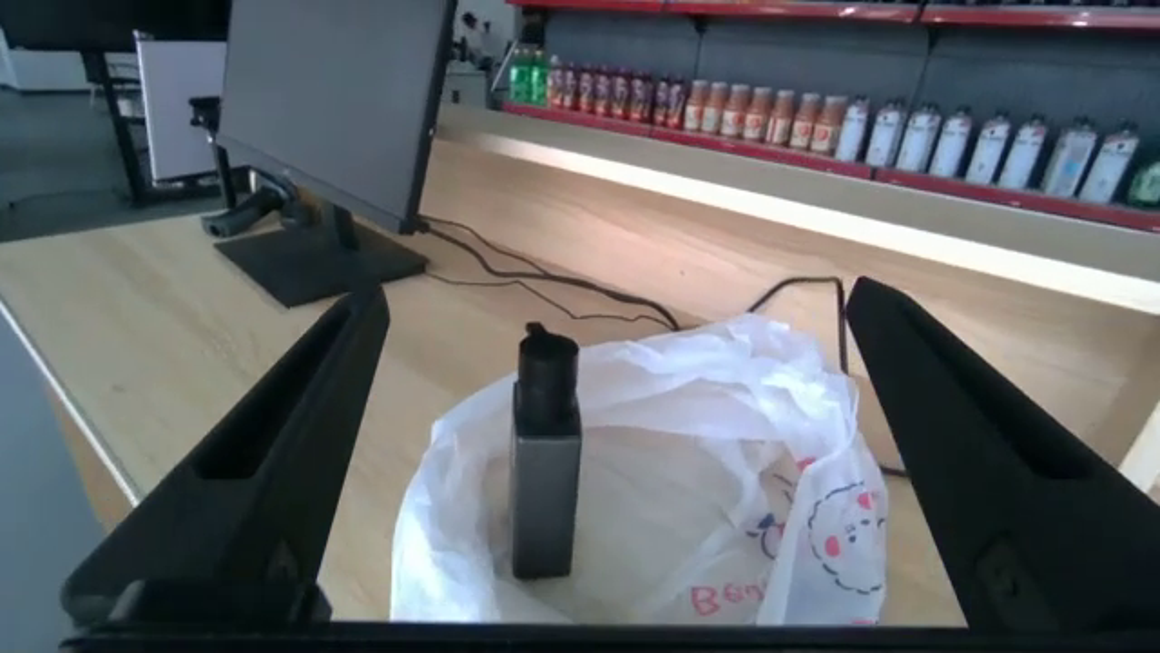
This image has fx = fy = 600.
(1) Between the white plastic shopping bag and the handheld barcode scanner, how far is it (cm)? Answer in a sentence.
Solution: The distance from the handheld barcode scanner to the white plastic shopping bag is 73.2 centimeters.
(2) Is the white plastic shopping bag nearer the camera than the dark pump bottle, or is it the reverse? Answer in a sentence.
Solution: Between the dark pump bottle and the white plastic shopping bag, the nearer to the camera turns out to be the dark pump bottle.
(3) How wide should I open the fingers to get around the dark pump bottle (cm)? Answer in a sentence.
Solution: The real-world width of the dark pump bottle is close to 3.3 centimeters.
